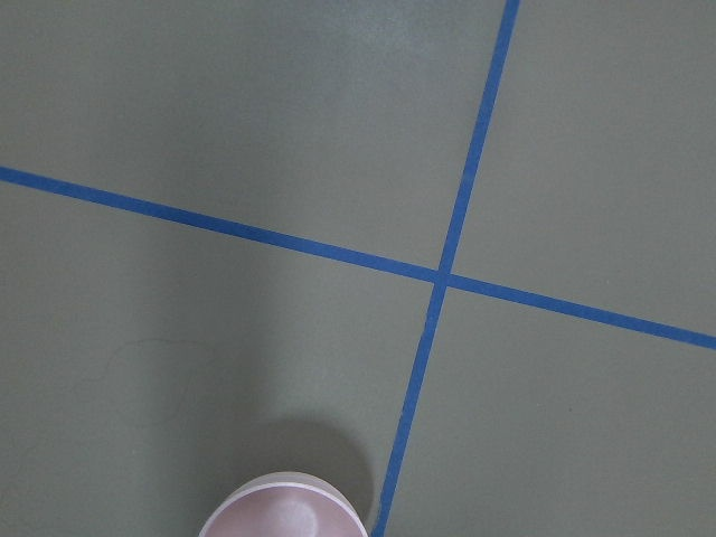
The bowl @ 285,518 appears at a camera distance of 40 cm.
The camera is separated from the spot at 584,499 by 42 cm.
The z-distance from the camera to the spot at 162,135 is 38 cm.
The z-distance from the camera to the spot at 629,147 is 40 cm.
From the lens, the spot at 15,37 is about 37 cm away.
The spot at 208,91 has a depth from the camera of 38 cm.
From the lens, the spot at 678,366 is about 41 cm away.
